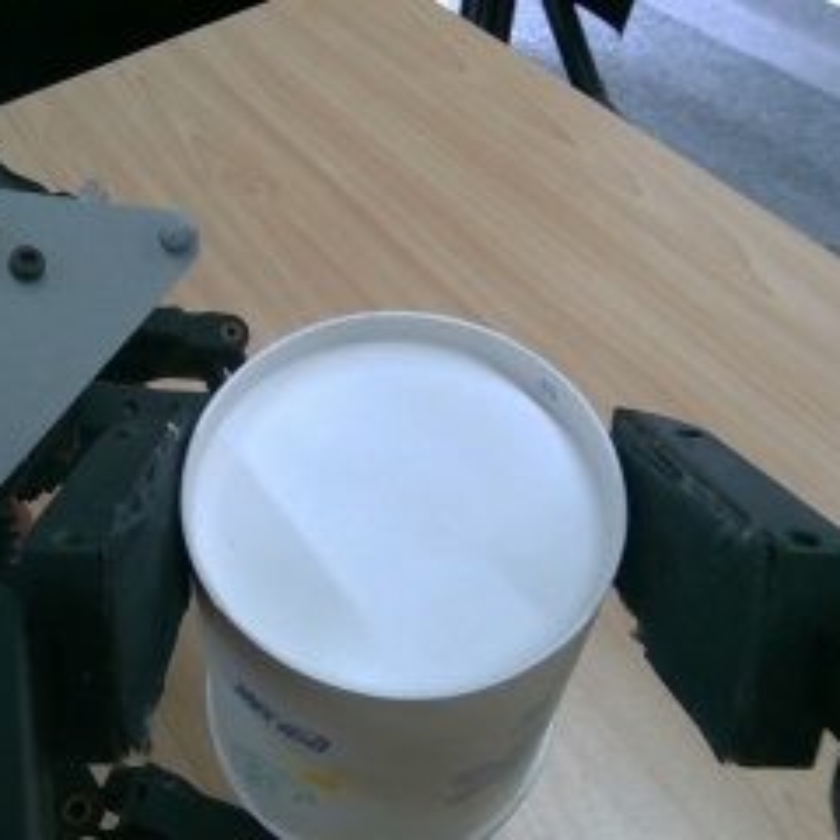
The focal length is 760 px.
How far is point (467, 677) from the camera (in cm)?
7.4
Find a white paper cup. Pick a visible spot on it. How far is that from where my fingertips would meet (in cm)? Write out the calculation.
Where the fingertips would meet: pixel (390, 477), depth: about 11.2 cm
White paper cup: pixel (407, 498), depth: about 8.6 cm
Forward = object depth - fingertip depth = 8.6 - 11.2 = -2.6 cm
Right of the fingertips: about 0.0 cm
Down from the fingertips: about 0.0 cm
Total distance = sqrt(forward^2 + right^2 + down^2) = sqrt((-2.6)^2 + 0.0^2 + 0.0^2) = 2.6 cm
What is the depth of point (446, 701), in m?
0.073
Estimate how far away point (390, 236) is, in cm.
38.5
